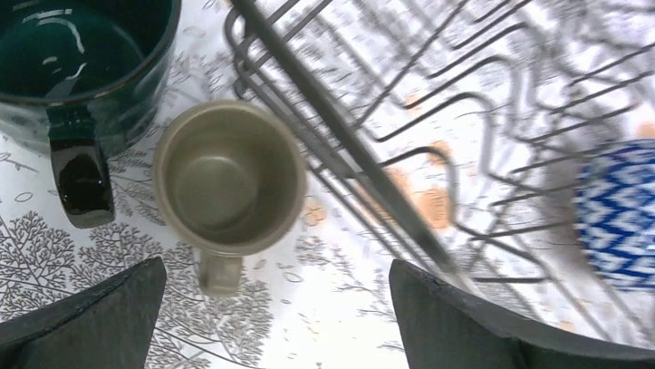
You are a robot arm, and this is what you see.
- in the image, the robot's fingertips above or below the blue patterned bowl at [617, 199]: below
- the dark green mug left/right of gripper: left
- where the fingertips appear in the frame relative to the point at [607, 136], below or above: below
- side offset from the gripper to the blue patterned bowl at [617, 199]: 22.1 centimetres right
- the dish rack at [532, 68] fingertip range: 29.4 centimetres
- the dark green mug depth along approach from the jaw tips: 10.0 centimetres
